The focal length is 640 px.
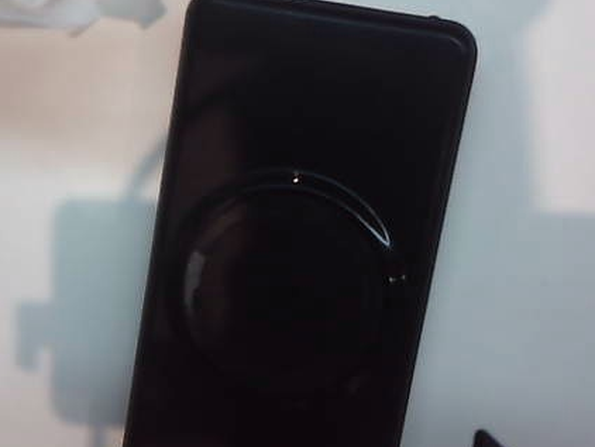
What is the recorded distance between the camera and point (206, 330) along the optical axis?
15.8 cm

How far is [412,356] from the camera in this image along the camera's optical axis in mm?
160

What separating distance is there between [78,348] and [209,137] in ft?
0.25

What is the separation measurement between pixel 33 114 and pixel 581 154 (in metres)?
0.14

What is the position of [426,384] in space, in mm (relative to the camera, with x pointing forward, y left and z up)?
(177, -35, -43)

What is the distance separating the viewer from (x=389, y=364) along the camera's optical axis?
0.520 ft

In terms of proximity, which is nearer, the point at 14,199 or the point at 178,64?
the point at 178,64

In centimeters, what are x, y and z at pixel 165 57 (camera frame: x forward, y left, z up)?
(16.8, 3.5, 4.4)

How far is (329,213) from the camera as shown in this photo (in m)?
0.15

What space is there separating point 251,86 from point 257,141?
0.01 metres

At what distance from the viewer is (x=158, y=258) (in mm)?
160

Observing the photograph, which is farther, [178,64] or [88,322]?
[88,322]

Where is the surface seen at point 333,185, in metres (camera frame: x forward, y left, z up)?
(0.152, -0.009, 0.009)

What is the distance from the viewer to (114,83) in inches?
6.70

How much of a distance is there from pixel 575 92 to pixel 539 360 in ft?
0.23

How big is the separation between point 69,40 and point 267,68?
5.8 cm

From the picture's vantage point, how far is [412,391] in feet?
0.58

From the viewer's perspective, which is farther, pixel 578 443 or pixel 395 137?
pixel 578 443

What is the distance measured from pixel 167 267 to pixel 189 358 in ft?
0.08

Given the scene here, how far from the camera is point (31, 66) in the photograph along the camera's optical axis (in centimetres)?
17.1

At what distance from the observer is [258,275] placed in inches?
6.10
